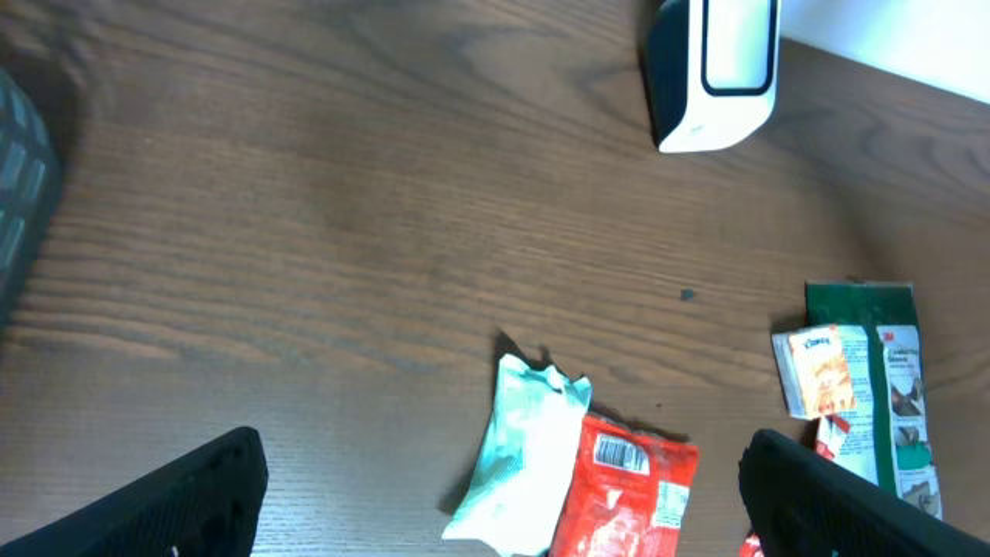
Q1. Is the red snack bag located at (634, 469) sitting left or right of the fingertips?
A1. Right

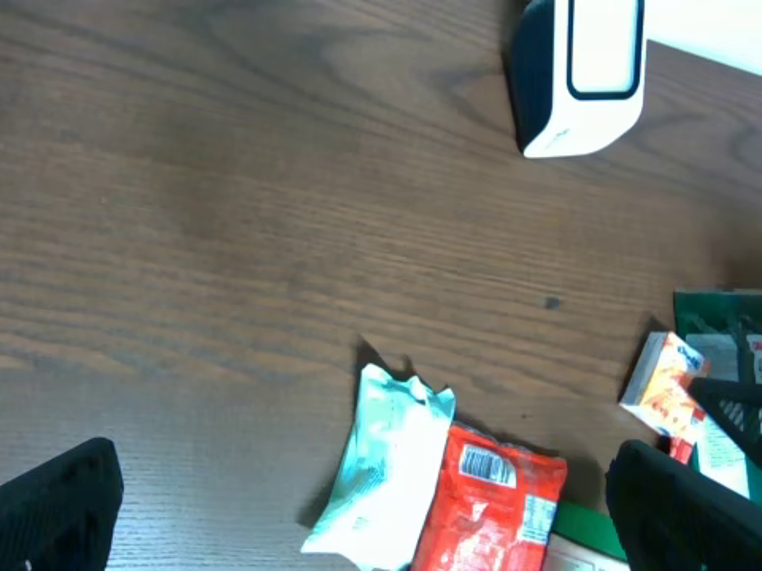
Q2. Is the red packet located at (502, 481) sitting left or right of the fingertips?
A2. Right

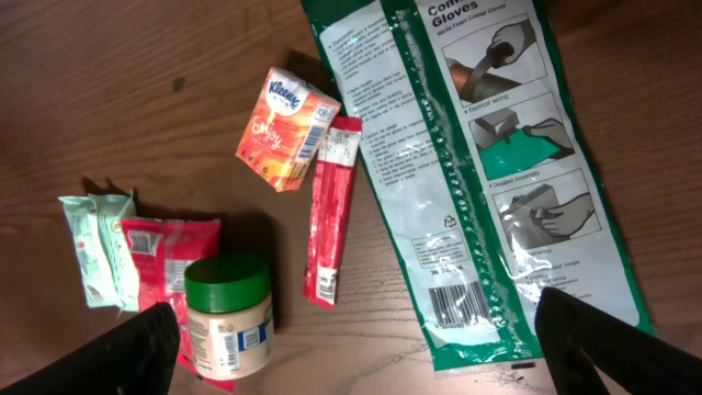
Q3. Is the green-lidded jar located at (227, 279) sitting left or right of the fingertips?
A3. Left

